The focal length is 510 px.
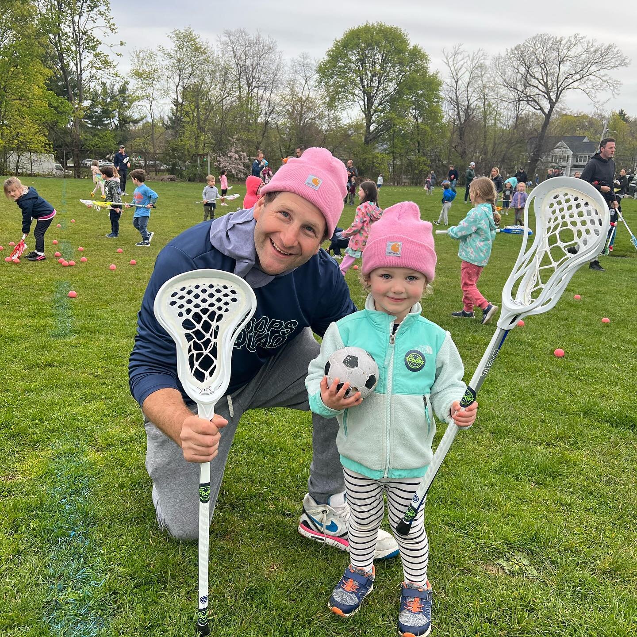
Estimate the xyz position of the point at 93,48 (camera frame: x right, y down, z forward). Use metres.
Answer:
(-14.61, -17.47, 32.84)

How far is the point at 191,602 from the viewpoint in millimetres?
2328

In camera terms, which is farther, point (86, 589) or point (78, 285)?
point (78, 285)

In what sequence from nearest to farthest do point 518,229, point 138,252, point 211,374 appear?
point 211,374, point 518,229, point 138,252

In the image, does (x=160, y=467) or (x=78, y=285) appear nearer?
(x=160, y=467)

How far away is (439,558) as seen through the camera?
8.68ft

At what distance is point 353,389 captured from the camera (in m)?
2.02

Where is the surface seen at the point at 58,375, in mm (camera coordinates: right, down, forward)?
(-2327, 512, 4531)

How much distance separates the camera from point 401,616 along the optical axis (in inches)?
88.0

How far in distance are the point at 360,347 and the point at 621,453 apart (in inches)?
103

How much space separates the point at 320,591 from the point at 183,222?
579 inches

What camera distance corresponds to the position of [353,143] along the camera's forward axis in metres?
45.9

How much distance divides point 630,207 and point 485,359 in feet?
94.5

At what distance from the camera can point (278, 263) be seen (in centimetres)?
236

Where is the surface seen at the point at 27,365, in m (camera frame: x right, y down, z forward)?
(-2.72, 0.44, 4.73)

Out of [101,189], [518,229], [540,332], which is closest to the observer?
[518,229]

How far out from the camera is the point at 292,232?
2.26 m

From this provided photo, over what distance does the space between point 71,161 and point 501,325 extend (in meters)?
41.6

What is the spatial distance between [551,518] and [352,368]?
183cm

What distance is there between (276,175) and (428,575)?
2.11 m

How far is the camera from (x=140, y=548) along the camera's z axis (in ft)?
8.54

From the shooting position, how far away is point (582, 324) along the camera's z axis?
705 cm

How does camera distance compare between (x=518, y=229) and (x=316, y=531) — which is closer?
(x=316, y=531)
